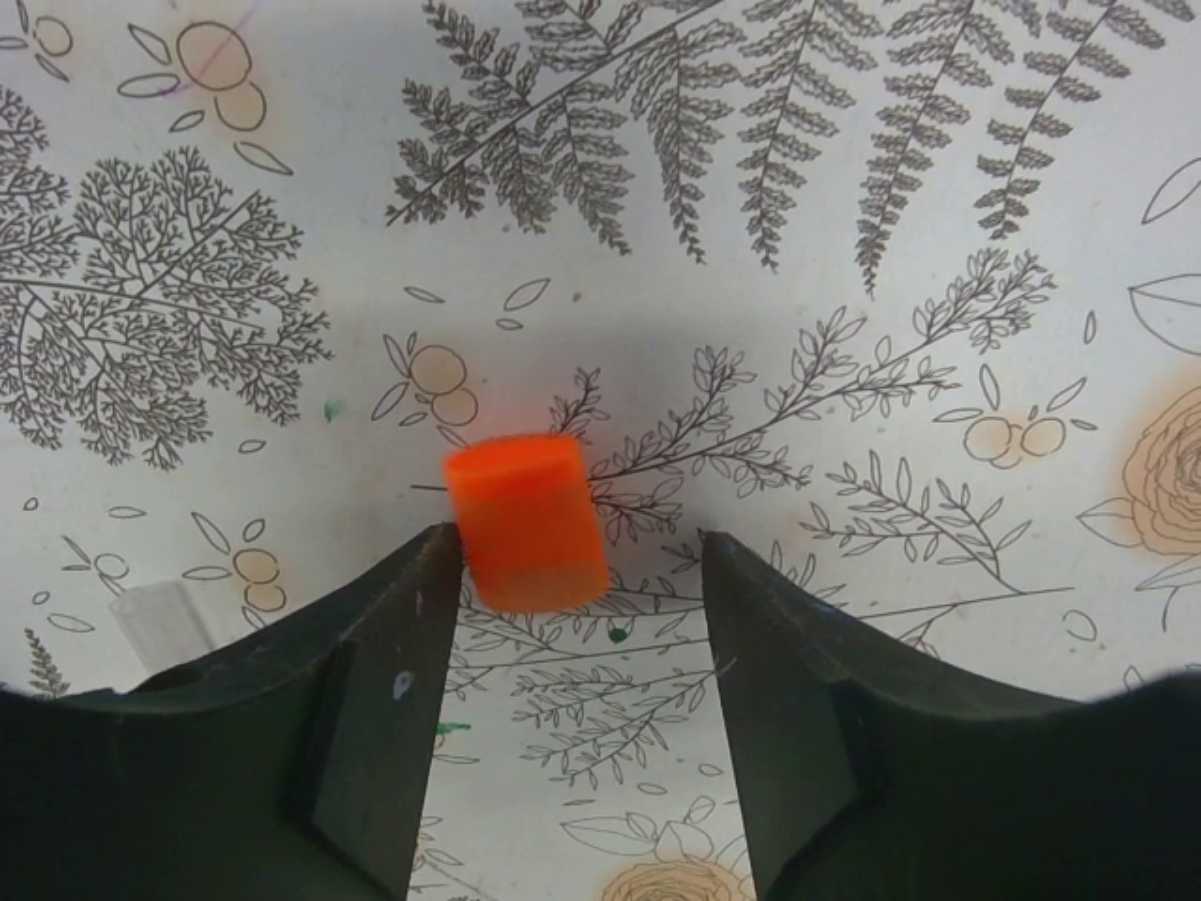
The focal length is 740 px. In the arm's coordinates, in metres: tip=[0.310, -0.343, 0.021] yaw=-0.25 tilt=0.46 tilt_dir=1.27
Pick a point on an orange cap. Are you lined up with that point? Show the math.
Orange cap: at (518, 488)
Where the gripper would land: (579, 546)
Gap right in the picture: about -0.011 m
Gap up in the picture: about 0.016 m
Picture right, in the arm's axes = (cos(yaw), sin(yaw)) = (cos(-0.25), sin(-0.25)) = (0.969, -0.247)
Picture up, in the arm's axes = (-sin(yaw), cos(yaw)) = (0.247, 0.969)
Move = gap right * picture right + gap up * picture up = -0.011 * (0.969, -0.247) + 0.016 * (0.247, 0.969) = (-0.007, 0.018) m
New position = tip + move = (0.310, -0.343) + (-0.007, 0.018) = (0.303, -0.325) m
Distance to move = sqrt((-0.007)^2 + 0.018^2) = 0.019 m
Lined up (within 0.02 m)? 0.019 < 0.02, so yes
